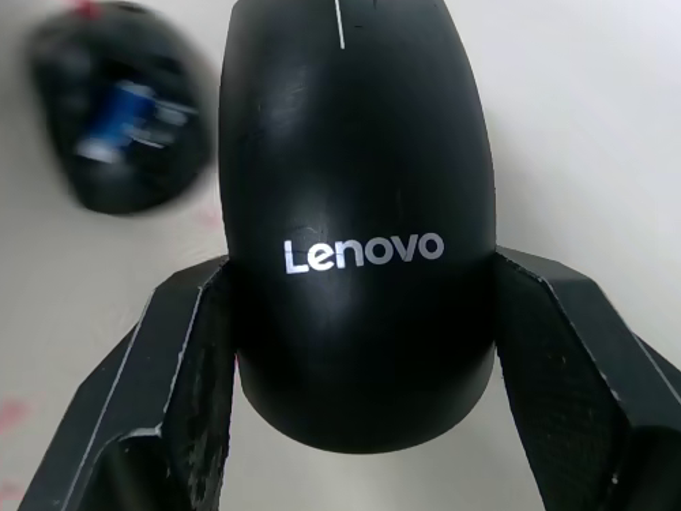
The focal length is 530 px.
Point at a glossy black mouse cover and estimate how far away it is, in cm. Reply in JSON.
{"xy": [357, 190], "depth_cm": 8.5}
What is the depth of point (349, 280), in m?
0.082
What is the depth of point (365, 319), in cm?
8.1
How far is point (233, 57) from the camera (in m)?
0.110
